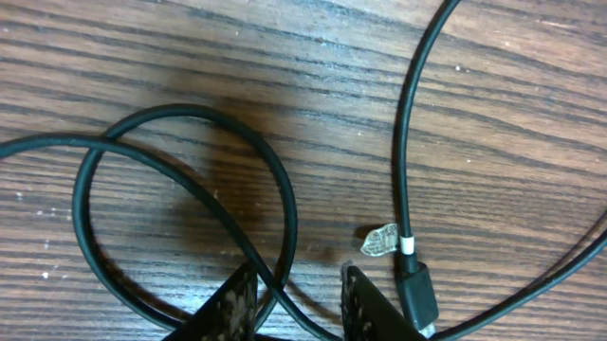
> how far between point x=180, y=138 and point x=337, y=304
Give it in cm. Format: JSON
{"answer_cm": 7.7}
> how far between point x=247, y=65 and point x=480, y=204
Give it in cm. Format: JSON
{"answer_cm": 9.3}
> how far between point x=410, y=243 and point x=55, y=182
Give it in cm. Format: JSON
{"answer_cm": 11.0}
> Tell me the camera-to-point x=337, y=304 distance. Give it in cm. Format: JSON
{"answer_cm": 11.0}
